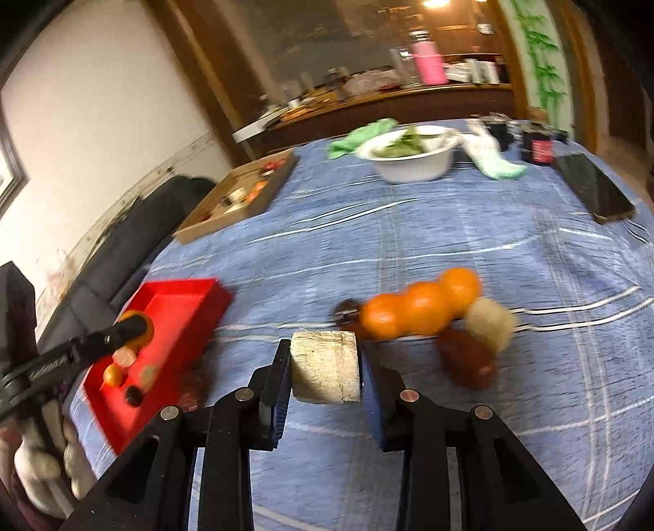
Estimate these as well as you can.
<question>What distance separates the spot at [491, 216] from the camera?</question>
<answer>The camera's distance to the spot at [491, 216] comes out to 19.9 cm.</answer>
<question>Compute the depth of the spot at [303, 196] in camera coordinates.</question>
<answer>The spot at [303, 196] has a depth from the camera of 41.0 cm.</answer>
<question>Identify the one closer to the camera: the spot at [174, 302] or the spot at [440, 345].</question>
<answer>Depth-wise, of the spot at [174, 302] and the spot at [440, 345], the nearer is the spot at [440, 345].</answer>
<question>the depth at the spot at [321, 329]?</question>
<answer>From the viewpoint of this photo, the spot at [321, 329] is 20.4 cm away.</answer>
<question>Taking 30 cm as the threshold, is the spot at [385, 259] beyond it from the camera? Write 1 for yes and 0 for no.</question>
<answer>0</answer>
